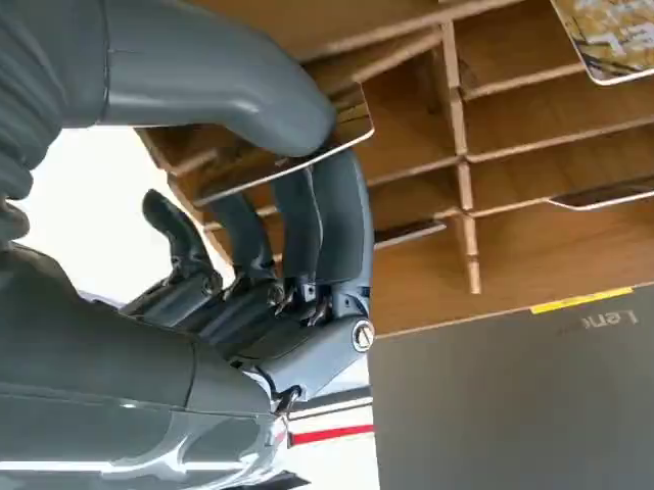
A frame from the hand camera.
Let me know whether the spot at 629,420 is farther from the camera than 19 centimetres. yes
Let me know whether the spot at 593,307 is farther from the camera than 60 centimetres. no
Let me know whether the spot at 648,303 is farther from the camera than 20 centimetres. yes
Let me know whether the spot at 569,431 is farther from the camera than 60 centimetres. no
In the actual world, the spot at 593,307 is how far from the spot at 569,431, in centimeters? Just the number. 9.7
